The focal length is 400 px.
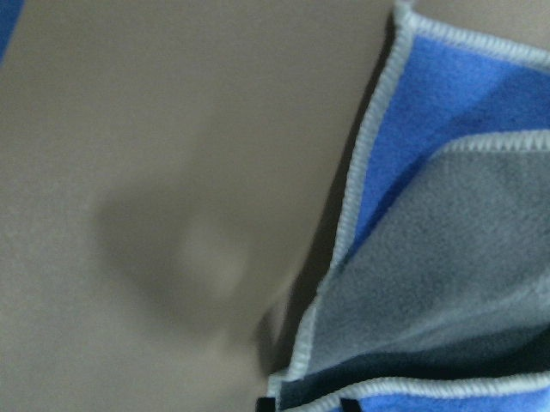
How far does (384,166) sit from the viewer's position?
132 millimetres

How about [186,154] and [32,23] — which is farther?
[186,154]

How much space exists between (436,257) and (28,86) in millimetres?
120

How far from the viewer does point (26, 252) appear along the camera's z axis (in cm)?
11.8

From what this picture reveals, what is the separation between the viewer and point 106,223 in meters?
0.121

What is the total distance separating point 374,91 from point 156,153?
6.9cm

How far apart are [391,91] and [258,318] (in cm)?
9.4

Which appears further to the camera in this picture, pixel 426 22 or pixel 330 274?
pixel 330 274

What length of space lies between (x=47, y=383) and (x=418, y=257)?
133mm

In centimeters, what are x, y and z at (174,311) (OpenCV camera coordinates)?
(-3.6, 3.8, 14.1)

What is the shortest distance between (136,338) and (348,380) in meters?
0.080

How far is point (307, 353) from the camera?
137mm

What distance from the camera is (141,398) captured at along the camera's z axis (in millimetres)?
154

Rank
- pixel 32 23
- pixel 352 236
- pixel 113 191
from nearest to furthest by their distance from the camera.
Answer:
pixel 32 23, pixel 113 191, pixel 352 236

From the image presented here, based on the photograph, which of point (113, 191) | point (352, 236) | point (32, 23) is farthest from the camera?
point (352, 236)

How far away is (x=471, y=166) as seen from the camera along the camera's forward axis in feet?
0.384

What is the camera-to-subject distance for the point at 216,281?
0.460 ft

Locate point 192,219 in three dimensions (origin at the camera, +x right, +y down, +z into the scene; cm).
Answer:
(-2.7, 0.5, 12.7)

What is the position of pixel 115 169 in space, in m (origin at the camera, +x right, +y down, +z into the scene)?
(-0.046, -0.010, 0.115)

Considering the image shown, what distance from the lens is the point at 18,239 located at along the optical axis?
11.6 centimetres

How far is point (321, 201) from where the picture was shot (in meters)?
0.138

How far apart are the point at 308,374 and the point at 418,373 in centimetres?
4.1

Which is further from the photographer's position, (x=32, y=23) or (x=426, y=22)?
(x=426, y=22)
